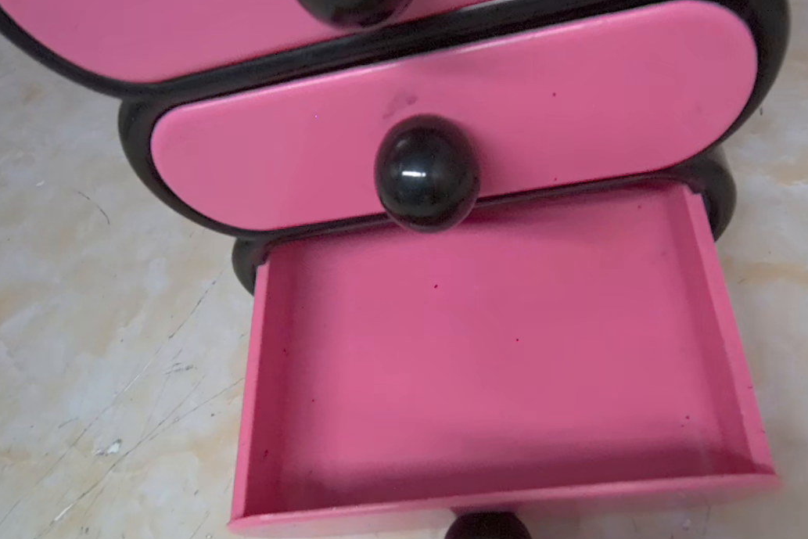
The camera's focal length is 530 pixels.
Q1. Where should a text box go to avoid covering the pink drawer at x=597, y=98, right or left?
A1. left

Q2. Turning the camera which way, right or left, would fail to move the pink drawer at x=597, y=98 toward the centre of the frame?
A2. left

